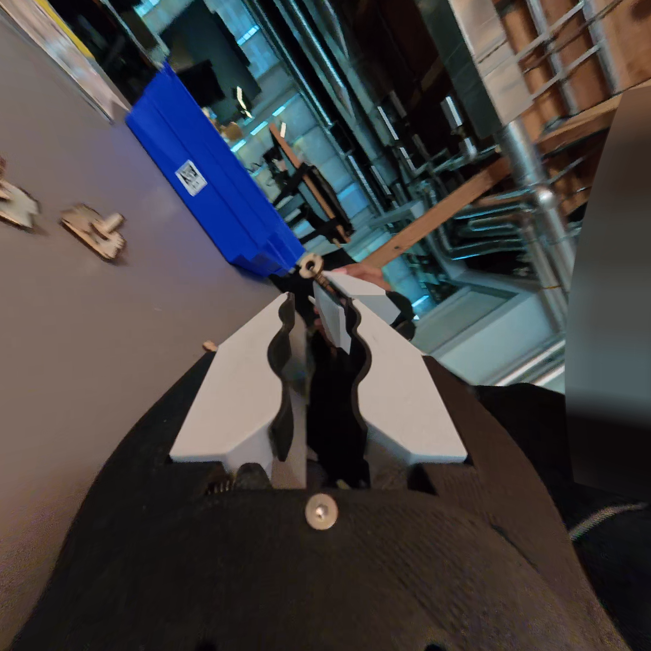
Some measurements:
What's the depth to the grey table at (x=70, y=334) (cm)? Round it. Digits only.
12
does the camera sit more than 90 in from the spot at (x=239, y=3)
Yes.
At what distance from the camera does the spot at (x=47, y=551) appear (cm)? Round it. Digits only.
8
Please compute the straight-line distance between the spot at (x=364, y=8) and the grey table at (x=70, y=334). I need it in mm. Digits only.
5211
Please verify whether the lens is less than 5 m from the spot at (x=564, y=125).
Yes.
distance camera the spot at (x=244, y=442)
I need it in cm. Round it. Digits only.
7
